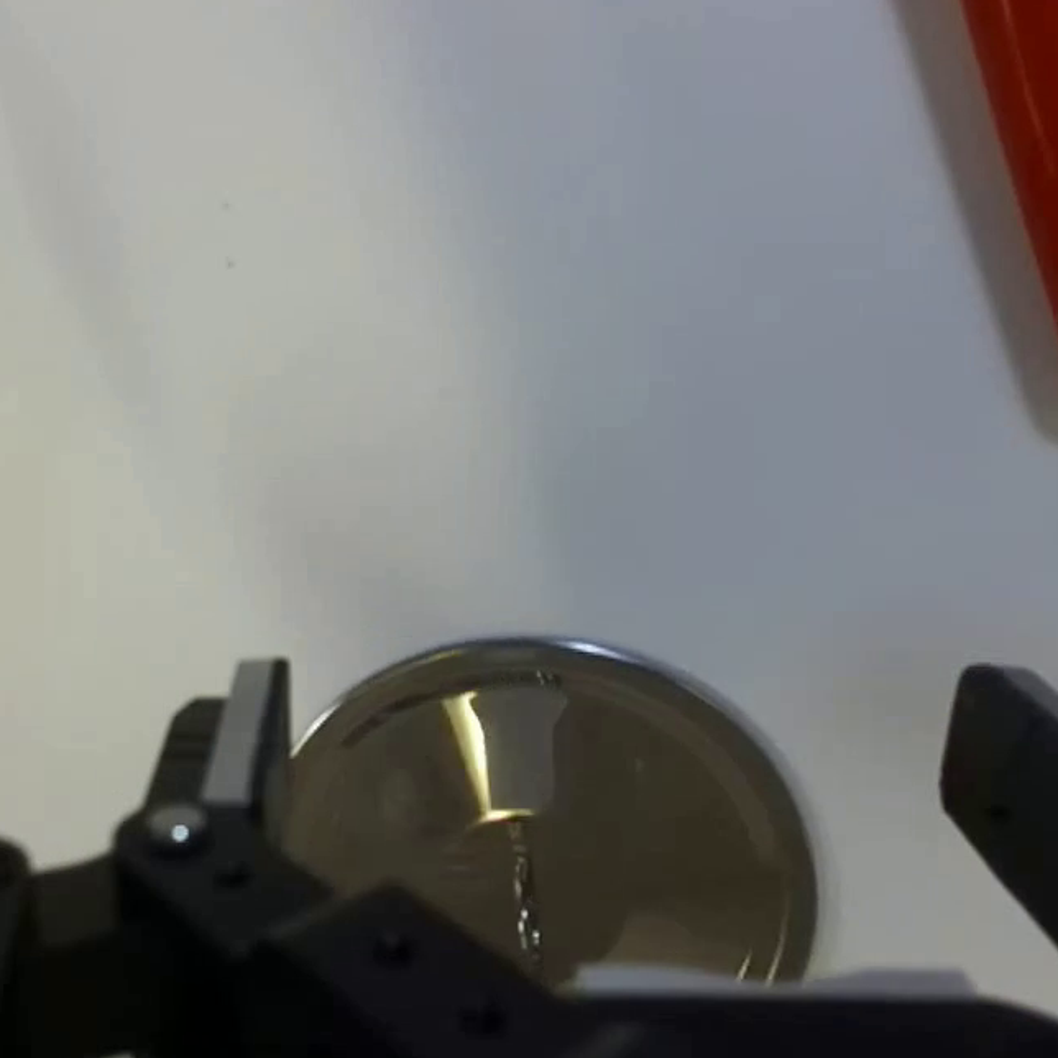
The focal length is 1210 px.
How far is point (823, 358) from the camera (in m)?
0.190
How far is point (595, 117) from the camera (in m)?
0.184
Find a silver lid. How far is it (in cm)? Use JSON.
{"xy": [528, 779], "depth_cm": 21.7}
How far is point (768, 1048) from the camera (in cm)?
8.9
